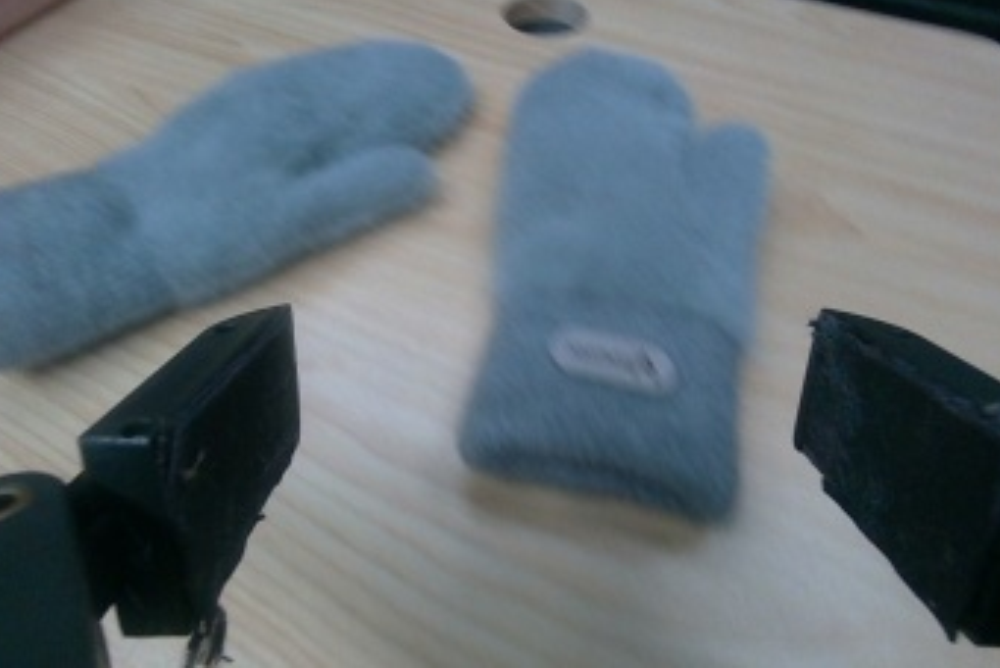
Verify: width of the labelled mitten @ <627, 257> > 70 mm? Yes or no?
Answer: yes
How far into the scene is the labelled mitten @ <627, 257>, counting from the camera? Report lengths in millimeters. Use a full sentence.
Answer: Looking through the camera, the labelled mitten @ <627, 257> is about 220 mm away.
